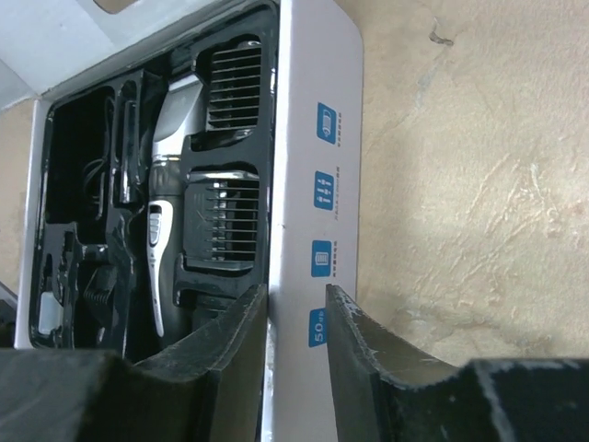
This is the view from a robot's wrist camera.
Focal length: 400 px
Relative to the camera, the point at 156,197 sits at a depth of 22.5 centimeters.
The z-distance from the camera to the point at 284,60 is 15.6 centimeters.
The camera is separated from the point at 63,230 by 29.1 centimeters.
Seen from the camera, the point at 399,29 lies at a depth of 19.4 centimeters.
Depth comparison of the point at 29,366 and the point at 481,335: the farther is the point at 481,335.
